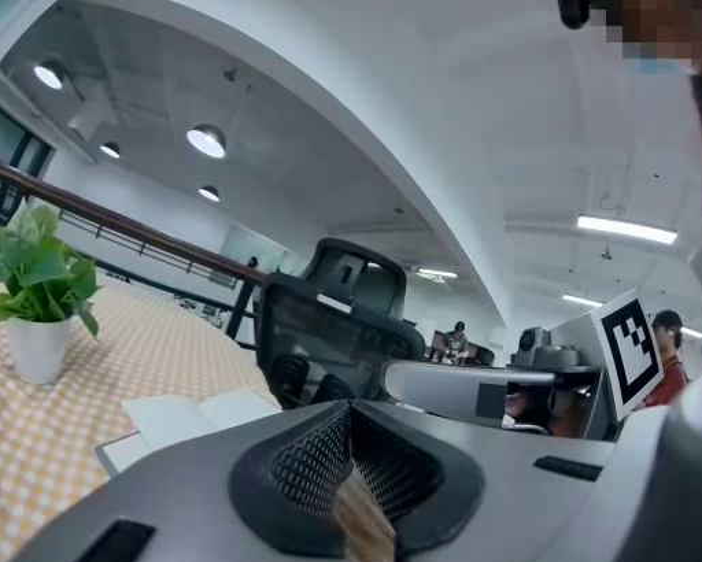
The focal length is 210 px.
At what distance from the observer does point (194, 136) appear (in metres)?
1.838

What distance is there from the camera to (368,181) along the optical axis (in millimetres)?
3047

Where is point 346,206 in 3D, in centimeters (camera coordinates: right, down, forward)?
(-9.2, -146.8, 396.6)

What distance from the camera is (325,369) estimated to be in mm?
587

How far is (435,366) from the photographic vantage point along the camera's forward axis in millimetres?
115

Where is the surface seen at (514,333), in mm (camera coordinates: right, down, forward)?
(3684, 1126, 3863)

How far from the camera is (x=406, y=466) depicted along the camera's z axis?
57 millimetres

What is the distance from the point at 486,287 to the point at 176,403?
359.6 centimetres

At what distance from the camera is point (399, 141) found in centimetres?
145.2

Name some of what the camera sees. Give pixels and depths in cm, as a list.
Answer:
- notebook (187, 418): 20.9 cm

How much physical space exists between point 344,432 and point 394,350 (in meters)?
0.449

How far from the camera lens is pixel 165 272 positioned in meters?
4.286

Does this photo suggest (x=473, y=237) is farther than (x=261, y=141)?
No

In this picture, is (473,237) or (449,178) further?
(473,237)

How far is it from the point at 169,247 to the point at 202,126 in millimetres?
2105

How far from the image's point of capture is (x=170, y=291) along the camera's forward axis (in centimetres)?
80.0

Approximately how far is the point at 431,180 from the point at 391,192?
4.685 feet

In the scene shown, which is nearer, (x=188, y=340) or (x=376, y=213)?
(x=188, y=340)
